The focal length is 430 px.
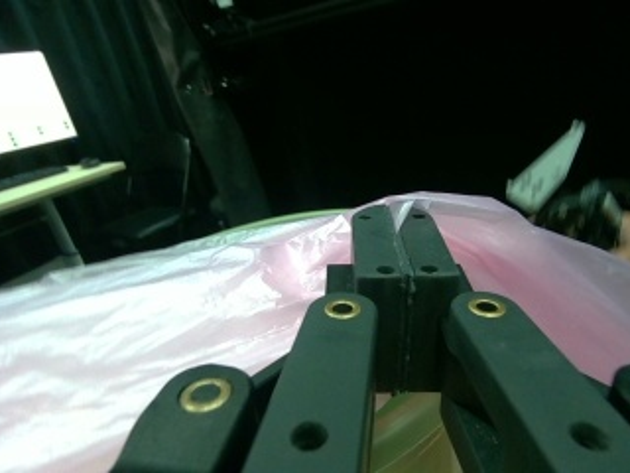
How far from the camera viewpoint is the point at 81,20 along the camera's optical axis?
212.7 centimetres

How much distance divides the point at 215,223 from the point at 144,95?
2.782ft

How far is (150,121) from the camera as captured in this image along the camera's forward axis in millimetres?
2385

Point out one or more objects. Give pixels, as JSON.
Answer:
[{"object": "pink film", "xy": [184, 296]}]

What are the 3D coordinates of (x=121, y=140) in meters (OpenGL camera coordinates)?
(-0.984, 0.488, -2.276)

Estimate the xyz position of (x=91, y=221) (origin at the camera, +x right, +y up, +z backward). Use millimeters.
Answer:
(-1044, 69, -2107)

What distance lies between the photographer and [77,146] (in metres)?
2.121

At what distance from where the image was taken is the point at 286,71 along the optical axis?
4.122 feet

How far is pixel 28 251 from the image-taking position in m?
1.912

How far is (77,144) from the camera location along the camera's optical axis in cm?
212.2

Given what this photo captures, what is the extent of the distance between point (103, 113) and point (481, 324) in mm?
2475

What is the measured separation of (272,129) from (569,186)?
1.155m

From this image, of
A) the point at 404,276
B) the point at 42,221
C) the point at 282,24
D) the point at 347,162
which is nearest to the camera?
the point at 404,276

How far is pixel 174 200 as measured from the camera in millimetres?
2182

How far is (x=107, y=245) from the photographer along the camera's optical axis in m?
2.005

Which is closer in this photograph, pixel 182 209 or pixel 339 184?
pixel 339 184

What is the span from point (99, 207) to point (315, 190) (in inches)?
48.92

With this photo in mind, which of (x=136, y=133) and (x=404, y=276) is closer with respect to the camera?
(x=404, y=276)
